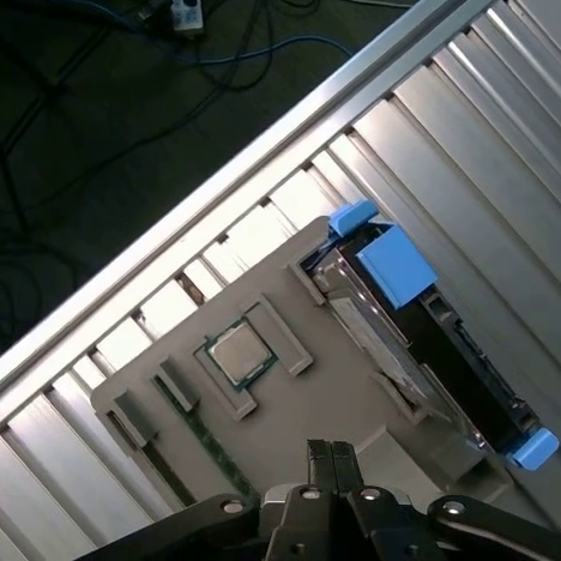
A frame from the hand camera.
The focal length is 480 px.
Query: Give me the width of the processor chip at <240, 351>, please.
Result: 1.3 inches.
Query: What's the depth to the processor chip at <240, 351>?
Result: 12.3 inches.
